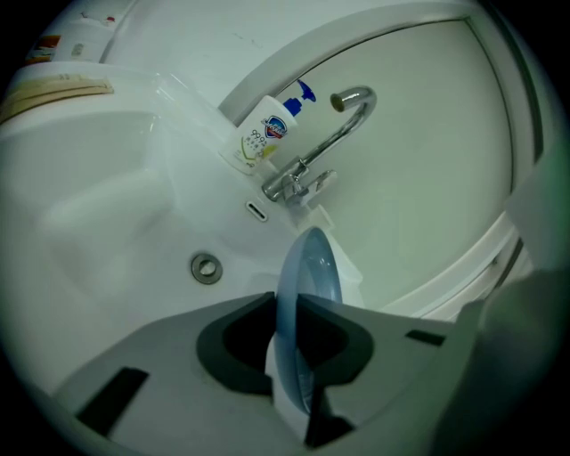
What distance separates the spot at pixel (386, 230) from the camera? About 548 mm from the camera.
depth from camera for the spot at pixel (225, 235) Close to 279 mm.
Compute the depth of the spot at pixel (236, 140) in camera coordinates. It's 204 mm away.
